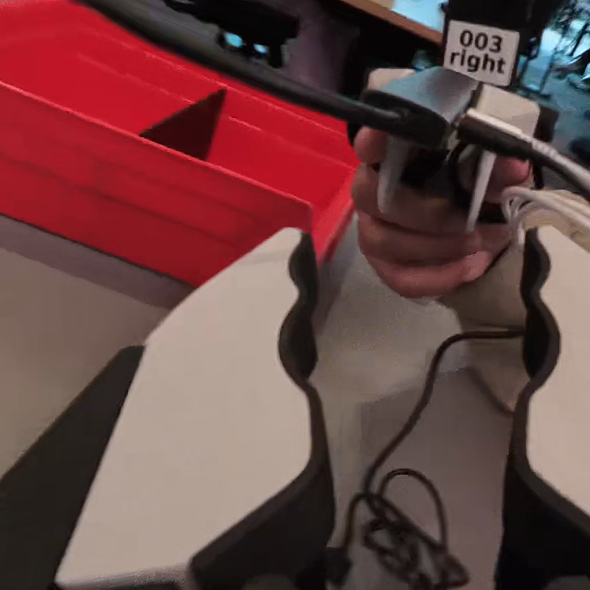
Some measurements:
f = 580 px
The nearer to the camera, of the point at column 321, row 233 and the point at column 200, row 418, is the point at column 200, row 418.
From the viewpoint of this photo, the point at column 537, row 239 is 110 millimeters away.
The straight-line distance between the point at column 200, row 418 and the point at column 537, row 239 is 72 millimeters.
In camera coordinates, the point at column 47, row 393 has a depth of 347 millimeters.
The distance separating the point at column 404, row 505 and the point at column 435, row 493 is roughly 21 millimeters.
The point at column 47, row 393 lies at a distance from the point at column 321, row 233 of about 204 millimeters.
The camera is separated from the point at column 435, row 493 by 336 millimeters.
